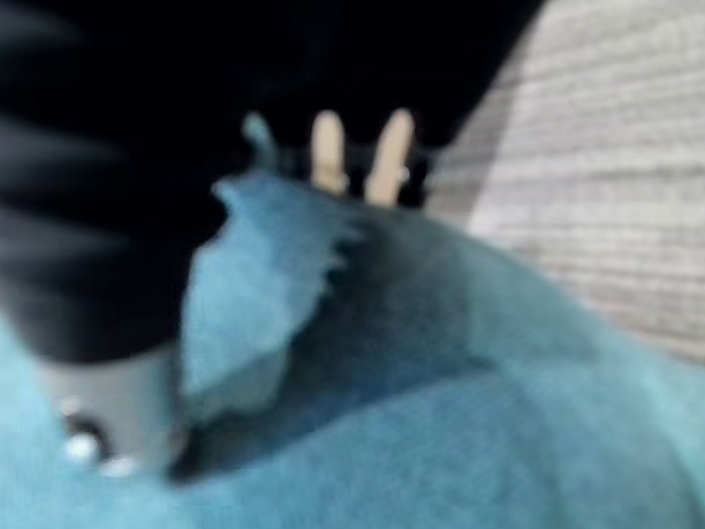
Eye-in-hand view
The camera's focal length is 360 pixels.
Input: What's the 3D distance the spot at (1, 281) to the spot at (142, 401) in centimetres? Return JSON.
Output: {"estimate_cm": 3.3}
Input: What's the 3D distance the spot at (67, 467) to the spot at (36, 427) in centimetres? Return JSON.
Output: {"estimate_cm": 1.6}
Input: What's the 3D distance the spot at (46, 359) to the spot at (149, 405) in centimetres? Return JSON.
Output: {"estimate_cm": 2.2}
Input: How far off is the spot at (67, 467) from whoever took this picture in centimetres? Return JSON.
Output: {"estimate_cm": 9.1}
